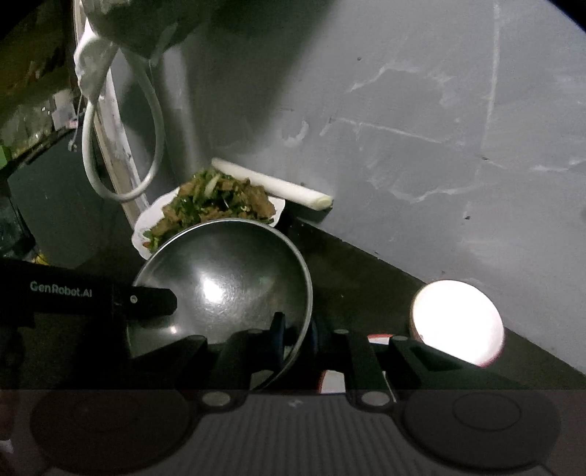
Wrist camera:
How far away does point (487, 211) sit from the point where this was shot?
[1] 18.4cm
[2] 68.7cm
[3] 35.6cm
1
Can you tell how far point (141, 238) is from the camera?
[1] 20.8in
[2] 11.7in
2
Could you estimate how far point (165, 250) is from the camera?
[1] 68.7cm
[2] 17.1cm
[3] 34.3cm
2
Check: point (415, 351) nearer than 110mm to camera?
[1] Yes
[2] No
1
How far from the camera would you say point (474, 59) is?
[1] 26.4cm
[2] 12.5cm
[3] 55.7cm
2
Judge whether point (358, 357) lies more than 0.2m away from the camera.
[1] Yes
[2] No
2
